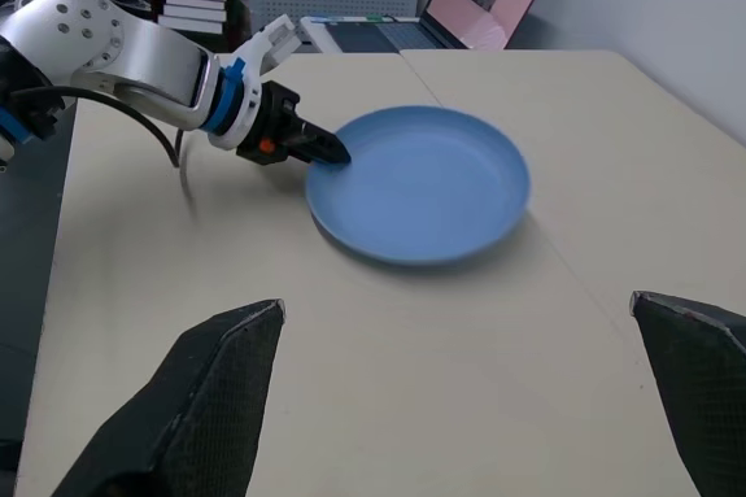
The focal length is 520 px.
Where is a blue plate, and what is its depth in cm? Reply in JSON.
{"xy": [433, 188], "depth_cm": 48.4}
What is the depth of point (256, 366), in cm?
8.6
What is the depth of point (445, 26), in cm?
117.1
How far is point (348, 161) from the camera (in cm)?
48.6
